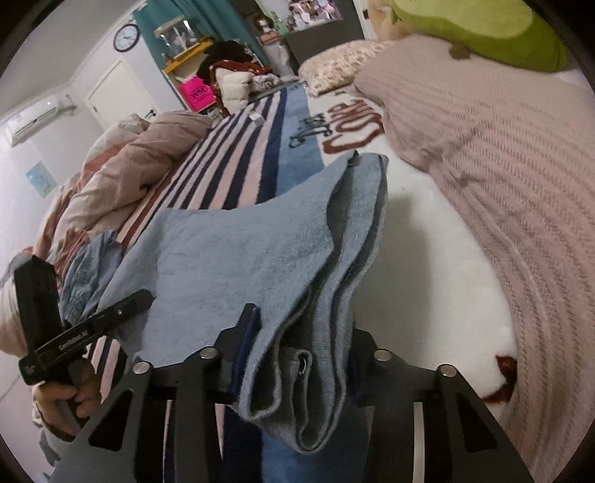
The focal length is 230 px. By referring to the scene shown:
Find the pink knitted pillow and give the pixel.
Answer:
(502, 186)

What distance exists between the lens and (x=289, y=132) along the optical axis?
1.363ft

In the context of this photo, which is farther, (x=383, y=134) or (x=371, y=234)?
(x=383, y=134)

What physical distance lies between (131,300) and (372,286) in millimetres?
213

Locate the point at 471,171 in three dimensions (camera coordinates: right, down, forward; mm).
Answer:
(129, -60, 120)

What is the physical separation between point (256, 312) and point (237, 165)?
38.7 centimetres

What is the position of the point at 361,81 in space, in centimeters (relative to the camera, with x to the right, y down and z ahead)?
(13.4, -33.7, 34.1)

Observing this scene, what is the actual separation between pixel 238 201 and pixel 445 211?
26.1 cm

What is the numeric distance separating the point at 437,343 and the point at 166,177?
86.3 centimetres

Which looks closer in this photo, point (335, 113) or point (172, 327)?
point (172, 327)

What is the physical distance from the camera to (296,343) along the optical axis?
0.10 meters

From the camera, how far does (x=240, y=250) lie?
0.569 feet

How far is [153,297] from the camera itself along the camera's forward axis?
0.653ft

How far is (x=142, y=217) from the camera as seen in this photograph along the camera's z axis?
535 millimetres

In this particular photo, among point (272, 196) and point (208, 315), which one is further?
point (272, 196)

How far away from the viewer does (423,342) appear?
0.359 ft

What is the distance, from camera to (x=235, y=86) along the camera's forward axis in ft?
4.35

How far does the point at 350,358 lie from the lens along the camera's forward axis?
3.14 inches
